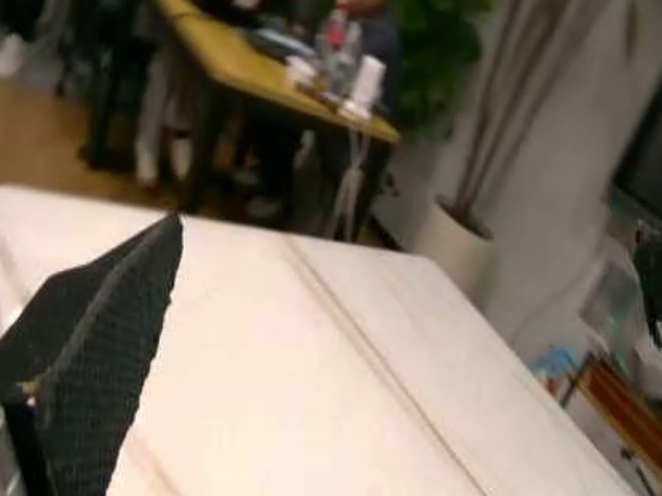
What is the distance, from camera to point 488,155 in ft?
8.33

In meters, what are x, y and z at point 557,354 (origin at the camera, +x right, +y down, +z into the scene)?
(1.016, 0.356, 2.271)

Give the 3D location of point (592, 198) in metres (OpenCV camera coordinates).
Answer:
(1.194, -0.171, 2.286)

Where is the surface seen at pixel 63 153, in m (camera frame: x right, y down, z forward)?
(-1.128, -0.300, 2.187)

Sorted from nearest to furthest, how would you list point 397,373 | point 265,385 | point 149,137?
point 265,385, point 397,373, point 149,137

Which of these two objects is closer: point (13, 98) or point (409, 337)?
point (409, 337)

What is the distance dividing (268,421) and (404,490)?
14.9cm

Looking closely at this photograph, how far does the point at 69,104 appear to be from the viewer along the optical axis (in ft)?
8.24

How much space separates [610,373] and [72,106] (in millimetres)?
2531

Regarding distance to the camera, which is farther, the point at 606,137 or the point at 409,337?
the point at 606,137

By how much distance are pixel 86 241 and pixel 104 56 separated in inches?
71.20

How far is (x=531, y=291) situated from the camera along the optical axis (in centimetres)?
248.4

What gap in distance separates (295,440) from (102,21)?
6.762 ft

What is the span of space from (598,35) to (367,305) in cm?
207.1

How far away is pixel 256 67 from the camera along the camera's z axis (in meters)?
1.60

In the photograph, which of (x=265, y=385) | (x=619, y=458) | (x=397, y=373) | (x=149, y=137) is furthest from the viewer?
(x=149, y=137)

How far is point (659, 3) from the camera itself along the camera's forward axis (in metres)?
2.09

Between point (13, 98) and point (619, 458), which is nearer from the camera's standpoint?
point (619, 458)

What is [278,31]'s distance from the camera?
194.0cm

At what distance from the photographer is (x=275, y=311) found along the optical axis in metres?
0.66

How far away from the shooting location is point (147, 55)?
217.7 cm

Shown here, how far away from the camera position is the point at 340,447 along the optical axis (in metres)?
0.53

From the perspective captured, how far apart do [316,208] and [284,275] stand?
1.64 meters
